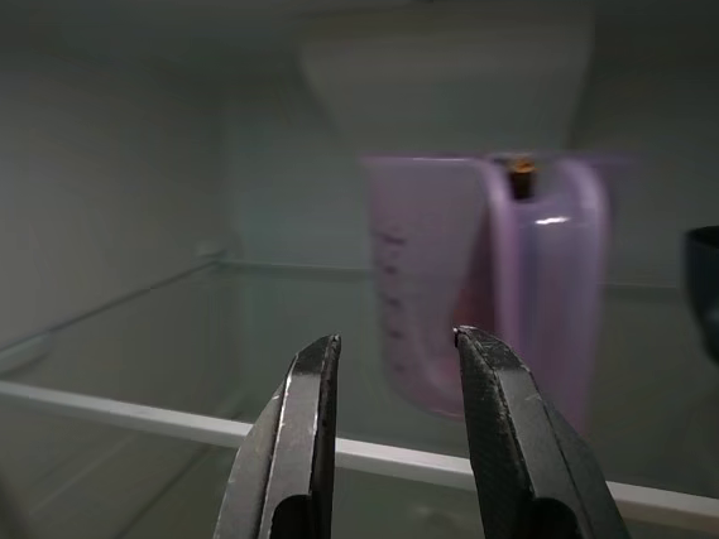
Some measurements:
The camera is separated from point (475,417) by 89 millimetres.
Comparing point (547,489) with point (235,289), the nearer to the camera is point (547,489).
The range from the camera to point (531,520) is 67 millimetres.
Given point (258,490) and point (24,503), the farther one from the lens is point (24,503).
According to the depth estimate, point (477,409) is 88 millimetres from the camera.
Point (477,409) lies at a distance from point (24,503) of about 336 millimetres.
